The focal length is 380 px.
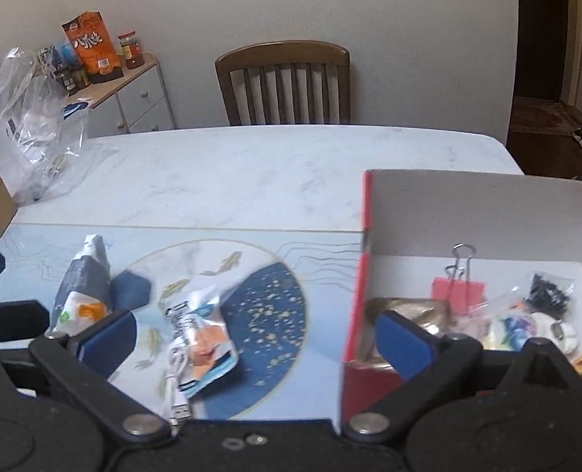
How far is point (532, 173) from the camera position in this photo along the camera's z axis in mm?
1801

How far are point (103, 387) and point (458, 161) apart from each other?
1.946 ft

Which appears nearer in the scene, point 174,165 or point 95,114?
point 174,165

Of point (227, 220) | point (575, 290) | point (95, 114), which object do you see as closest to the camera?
point (575, 290)

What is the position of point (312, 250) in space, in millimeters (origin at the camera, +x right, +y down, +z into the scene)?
(25, 16, 441)

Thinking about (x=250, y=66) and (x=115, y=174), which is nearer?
(x=115, y=174)

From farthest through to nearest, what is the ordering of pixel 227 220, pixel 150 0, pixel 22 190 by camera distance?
pixel 150 0 → pixel 22 190 → pixel 227 220

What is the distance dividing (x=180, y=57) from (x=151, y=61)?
0.109 metres

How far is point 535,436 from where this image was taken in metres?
0.046

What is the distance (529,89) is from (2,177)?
324.1 cm

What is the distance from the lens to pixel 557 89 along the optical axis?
93.71 inches

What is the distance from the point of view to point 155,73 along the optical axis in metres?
1.263

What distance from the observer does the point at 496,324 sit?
27.7 cm

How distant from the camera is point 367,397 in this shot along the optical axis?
0.730ft

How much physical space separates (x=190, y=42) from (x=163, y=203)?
94.0 centimetres

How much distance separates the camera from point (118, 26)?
1186mm

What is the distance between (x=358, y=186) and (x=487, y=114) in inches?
39.37

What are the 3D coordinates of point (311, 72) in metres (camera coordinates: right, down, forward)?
(0.078, -0.551, 1.217)

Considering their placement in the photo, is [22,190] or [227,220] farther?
[22,190]

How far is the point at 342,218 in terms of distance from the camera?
0.478 meters

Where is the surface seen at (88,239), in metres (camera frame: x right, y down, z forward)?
(-0.219, 0.005, 0.377)

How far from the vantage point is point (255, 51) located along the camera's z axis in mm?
1161

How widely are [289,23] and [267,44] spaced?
10.6cm
